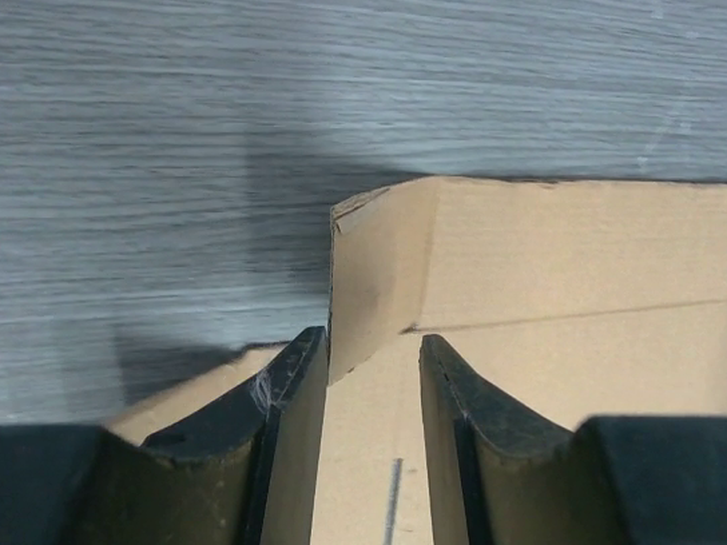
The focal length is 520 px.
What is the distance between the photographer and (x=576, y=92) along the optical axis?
0.19 m

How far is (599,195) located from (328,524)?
0.579ft

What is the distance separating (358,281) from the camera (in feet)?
0.59

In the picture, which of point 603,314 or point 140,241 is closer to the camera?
point 140,241

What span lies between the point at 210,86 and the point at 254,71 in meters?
0.01

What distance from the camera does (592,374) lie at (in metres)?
0.24

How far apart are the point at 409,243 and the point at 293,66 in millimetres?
70

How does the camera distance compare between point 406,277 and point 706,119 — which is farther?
point 706,119

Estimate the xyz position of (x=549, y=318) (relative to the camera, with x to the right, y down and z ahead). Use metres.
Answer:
(0.080, 0.020, 0.222)

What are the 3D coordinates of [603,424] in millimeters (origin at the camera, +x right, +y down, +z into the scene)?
(18, 11, 38)

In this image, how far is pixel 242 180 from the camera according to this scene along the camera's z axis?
16.0 cm

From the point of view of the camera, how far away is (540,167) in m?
0.19

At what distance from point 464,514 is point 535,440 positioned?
2.0 cm

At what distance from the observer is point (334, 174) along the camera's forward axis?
0.17m

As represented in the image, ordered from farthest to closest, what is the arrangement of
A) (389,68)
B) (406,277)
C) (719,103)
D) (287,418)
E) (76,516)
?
(719,103) → (406,277) → (389,68) → (287,418) → (76,516)

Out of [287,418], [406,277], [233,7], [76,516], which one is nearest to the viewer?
[76,516]

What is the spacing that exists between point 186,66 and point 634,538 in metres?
0.15

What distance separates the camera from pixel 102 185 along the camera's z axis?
0.482 ft

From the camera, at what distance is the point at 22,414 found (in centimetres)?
16.2

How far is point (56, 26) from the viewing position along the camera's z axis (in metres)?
0.13

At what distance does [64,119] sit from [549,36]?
153 millimetres

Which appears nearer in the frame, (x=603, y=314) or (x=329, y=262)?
(x=329, y=262)

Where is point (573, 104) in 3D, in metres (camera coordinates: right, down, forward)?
(0.077, -0.062, 0.190)
